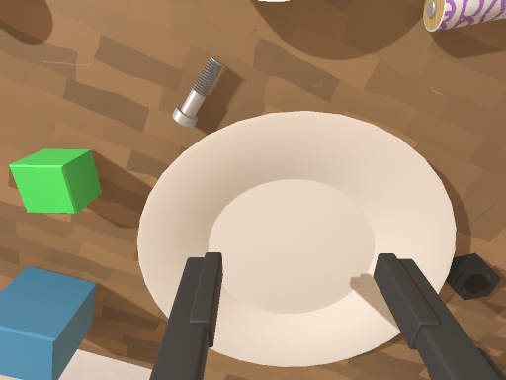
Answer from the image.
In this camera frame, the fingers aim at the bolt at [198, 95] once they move up.
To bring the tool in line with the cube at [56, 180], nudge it left.
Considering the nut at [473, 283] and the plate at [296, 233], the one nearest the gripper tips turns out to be the plate.
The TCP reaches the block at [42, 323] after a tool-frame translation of 148 mm to the left, 74 mm down and 30 mm forward.
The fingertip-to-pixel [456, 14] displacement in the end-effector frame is 66 mm to the right, 90 mm up and 51 mm forward.
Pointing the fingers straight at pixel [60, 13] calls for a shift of 112 mm to the left and 92 mm up.
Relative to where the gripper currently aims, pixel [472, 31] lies 86 mm to the right and 84 mm up.
